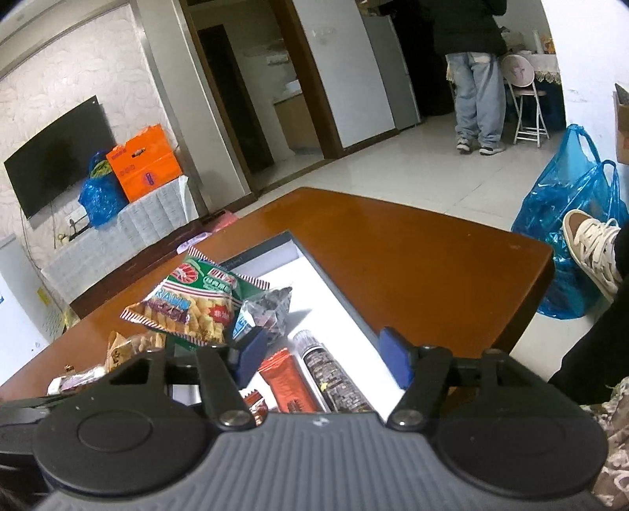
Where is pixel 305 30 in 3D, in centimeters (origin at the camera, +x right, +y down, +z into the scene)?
(-13.7, -240.3, 231.1)

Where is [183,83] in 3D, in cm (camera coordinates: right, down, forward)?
(-111.4, -148.6, 190.0)

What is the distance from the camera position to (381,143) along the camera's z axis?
3081 millimetres

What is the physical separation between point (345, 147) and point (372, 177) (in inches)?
39.84

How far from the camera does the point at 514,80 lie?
163.1 centimetres

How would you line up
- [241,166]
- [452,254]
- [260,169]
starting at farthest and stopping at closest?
[260,169] → [241,166] → [452,254]

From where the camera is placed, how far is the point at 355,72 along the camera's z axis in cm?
278.6

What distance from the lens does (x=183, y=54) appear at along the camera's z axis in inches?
70.62

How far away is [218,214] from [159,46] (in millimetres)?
1618

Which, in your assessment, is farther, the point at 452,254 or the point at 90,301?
the point at 90,301

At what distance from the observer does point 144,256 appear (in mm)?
1807

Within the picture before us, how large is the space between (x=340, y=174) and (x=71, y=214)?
2364 millimetres

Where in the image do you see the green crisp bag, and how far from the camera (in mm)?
[197,303], 261 mm

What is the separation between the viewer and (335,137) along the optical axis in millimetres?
2894

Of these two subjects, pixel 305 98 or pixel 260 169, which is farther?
pixel 260 169

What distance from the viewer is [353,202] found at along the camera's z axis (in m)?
0.531

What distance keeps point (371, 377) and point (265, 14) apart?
471.8 centimetres

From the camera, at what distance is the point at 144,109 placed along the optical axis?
183.0 cm
